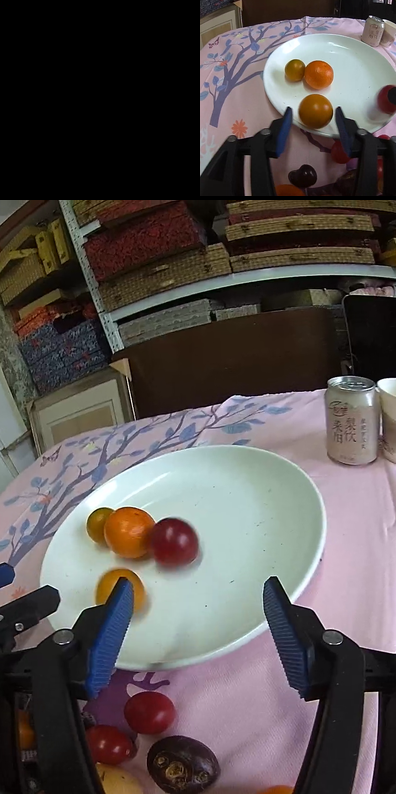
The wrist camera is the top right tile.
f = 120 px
**Not the pixel distance, the real one: how far is the round white plate at [353, 55] from the dimpled orange mandarin at [319, 74]? No need to be exact.**
15 centimeters.

**How wide is the dimpled orange mandarin at [319, 74], so I know how far to open the claw? No need to be exact.**
5 centimeters.

**Tell me the distance from the viewpoint to the round white plate at [353, 55]. No need to be exact.**
27 centimeters.

**Which is further off, the smooth amber-orange fruit at [315, 111] or the dimpled orange mandarin at [319, 74]?**
The dimpled orange mandarin.

